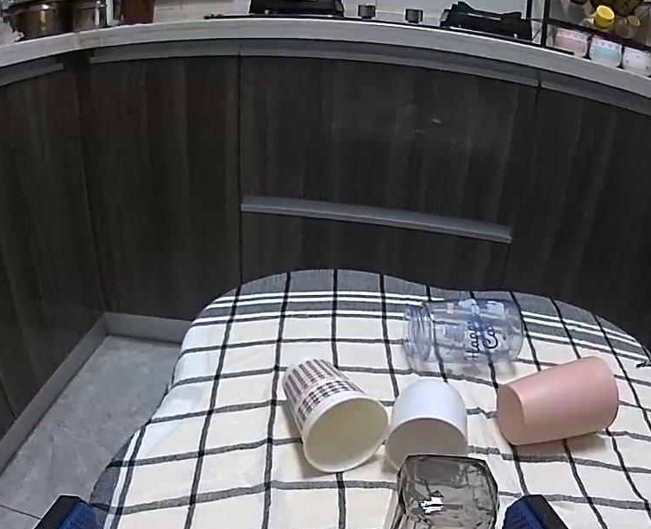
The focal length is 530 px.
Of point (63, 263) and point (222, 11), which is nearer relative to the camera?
point (63, 263)

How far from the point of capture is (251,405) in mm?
479

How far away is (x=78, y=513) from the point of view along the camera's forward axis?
3.56 inches

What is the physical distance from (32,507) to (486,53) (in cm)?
123.7

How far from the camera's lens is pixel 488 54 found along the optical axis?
0.914 m

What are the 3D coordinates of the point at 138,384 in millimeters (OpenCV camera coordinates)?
(-460, 285, 1218)

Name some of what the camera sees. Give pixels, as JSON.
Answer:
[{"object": "clear jar", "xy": [466, 330]}]

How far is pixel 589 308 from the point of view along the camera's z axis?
1.121 m

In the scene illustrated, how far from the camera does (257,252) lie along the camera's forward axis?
1.189 metres

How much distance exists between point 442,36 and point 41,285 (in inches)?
37.31

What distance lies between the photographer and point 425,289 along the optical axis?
711 millimetres

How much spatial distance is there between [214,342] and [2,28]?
4.153ft

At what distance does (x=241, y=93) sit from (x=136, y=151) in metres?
0.278

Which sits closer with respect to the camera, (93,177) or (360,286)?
(360,286)

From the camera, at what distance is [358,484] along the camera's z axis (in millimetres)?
399

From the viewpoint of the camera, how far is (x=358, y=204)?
43.65 inches

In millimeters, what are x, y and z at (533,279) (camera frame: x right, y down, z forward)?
(461, 21, 1118)

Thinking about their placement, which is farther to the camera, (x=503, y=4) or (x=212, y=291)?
(x=503, y=4)
